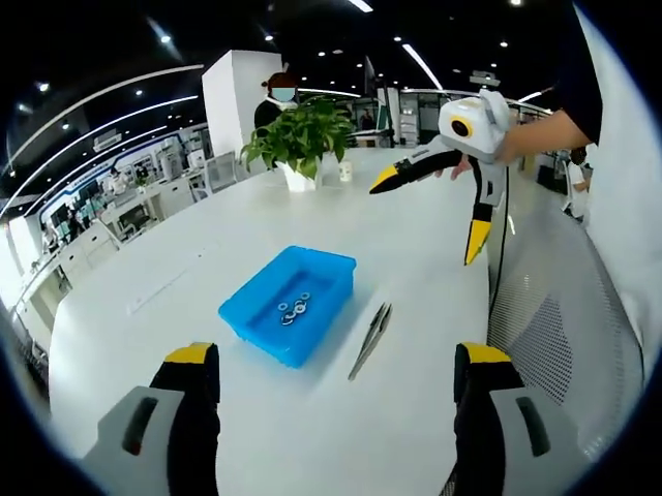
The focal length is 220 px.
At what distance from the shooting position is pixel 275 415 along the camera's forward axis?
0.564ft

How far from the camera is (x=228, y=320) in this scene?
0.748 ft

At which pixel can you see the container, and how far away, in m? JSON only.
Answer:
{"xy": [260, 311], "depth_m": 0.299}

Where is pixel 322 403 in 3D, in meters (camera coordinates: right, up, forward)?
(-0.013, -0.159, 0.184)

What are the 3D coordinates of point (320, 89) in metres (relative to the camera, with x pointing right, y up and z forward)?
(-0.377, 3.992, 4.389)

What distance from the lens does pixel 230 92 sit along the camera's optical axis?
2298 mm

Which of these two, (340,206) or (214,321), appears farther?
(340,206)

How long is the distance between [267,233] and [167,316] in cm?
31.1

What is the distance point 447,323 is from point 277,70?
4.074 metres

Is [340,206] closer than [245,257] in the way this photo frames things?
No

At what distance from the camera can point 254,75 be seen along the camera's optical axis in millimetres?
2395

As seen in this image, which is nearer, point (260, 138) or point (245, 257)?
point (245, 257)

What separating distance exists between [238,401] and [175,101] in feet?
18.530

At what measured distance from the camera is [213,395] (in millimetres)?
67

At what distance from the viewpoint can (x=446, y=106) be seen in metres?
0.182

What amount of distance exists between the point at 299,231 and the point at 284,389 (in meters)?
0.365

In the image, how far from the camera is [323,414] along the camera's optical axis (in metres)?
0.173

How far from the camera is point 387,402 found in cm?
17.7
